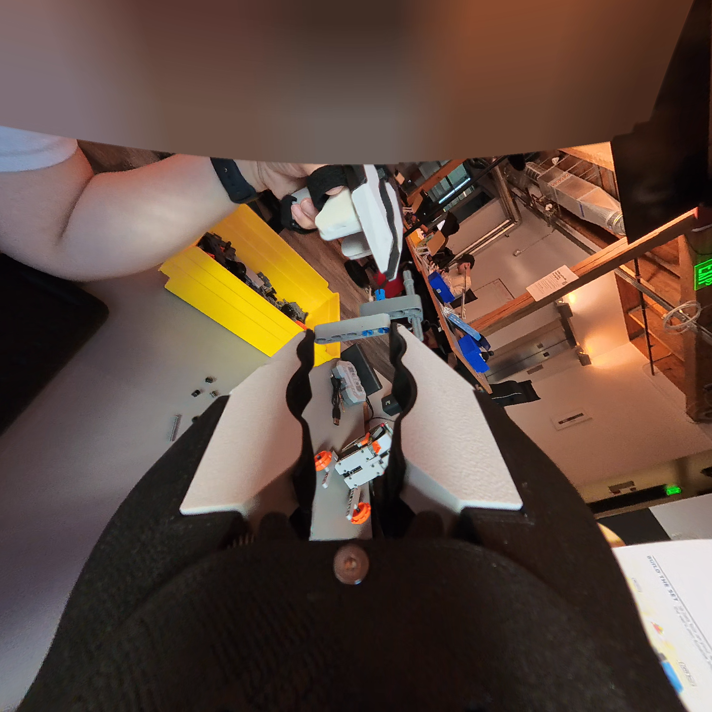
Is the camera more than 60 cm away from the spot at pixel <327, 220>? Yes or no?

no

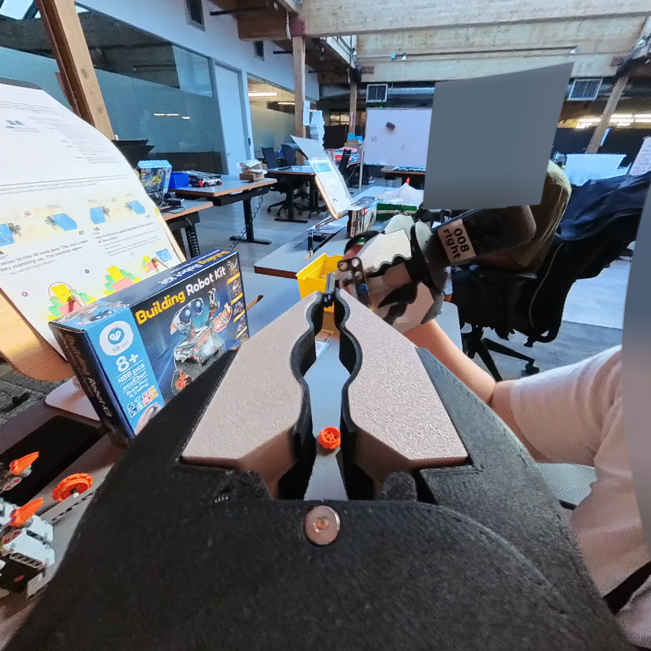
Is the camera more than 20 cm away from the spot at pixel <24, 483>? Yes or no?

yes

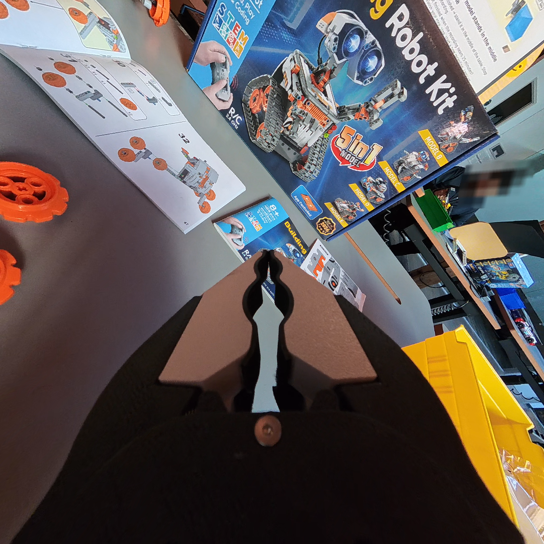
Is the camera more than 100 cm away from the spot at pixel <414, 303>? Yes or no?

no

